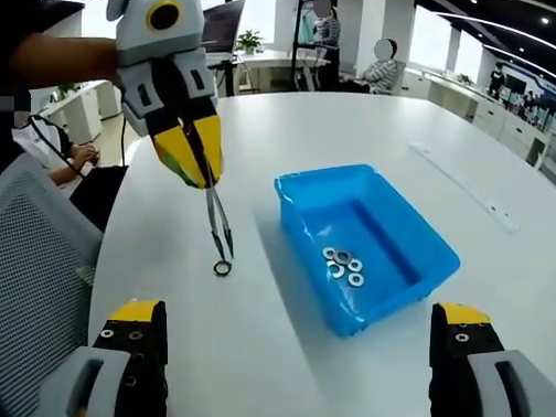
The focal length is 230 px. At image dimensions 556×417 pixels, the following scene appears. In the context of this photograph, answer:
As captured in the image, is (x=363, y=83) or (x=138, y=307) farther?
(x=363, y=83)

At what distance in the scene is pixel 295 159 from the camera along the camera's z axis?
1.238ft

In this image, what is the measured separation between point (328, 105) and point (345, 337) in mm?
636

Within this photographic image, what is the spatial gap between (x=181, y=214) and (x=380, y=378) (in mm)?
274

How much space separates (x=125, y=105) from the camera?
5.42 inches

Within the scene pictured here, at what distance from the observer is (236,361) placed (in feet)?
0.497

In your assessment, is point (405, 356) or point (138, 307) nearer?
point (138, 307)

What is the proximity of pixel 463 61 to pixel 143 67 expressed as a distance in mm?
6321

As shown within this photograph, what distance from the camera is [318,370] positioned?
5.71 inches

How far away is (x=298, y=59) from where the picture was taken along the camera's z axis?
5.894 ft

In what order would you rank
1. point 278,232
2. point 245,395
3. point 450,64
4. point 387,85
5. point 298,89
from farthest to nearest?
point 450,64 → point 298,89 → point 387,85 → point 278,232 → point 245,395

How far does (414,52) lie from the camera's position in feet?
10.814

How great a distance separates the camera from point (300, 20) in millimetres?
1433

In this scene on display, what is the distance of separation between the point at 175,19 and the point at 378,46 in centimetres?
238.8

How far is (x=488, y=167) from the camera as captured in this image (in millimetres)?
400

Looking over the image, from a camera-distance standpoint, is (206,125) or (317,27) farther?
(317,27)

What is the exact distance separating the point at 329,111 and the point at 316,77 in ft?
6.258

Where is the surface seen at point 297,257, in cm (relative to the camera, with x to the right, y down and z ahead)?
(1.9, 4.9, 23.0)

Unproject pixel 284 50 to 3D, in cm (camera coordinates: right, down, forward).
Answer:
(4.0, -277.6, 342.5)

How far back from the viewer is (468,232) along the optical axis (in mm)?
245

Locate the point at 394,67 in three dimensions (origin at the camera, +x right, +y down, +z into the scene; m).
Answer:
(1.094, -1.367, 1.748)

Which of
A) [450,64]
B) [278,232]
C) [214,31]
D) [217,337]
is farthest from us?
[450,64]

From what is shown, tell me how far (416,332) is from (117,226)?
35.7 cm
